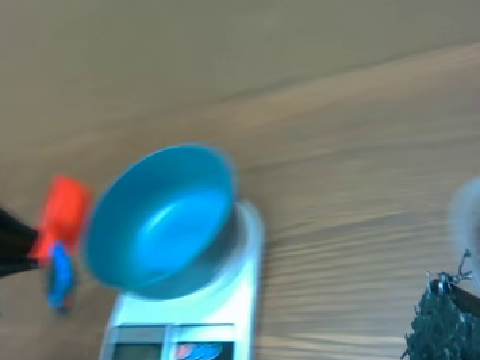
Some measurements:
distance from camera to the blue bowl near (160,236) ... 49 centimeters
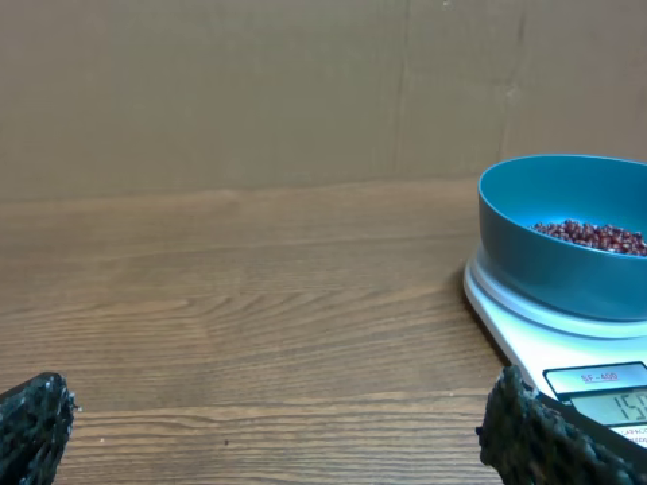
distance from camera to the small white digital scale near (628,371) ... 28 centimeters
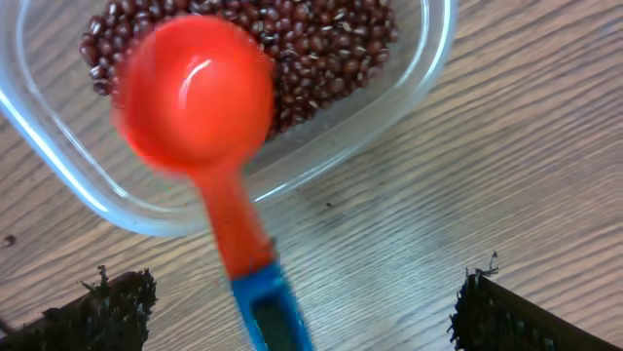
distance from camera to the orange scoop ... 12 centimeters
